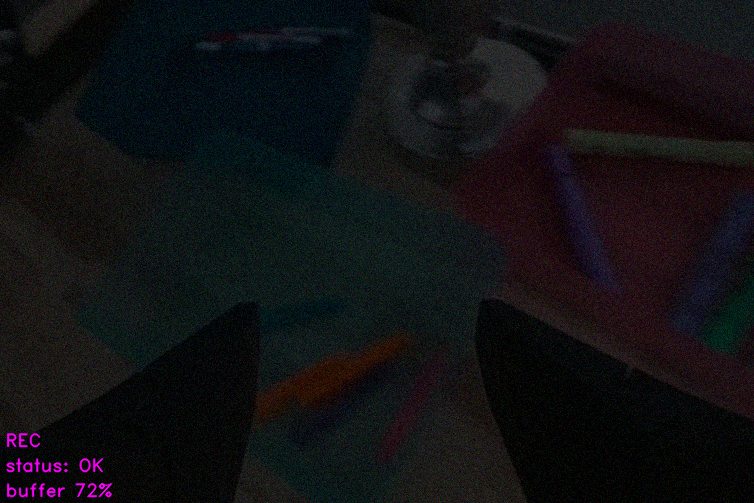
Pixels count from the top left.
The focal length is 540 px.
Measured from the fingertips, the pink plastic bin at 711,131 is 39.0 cm away.
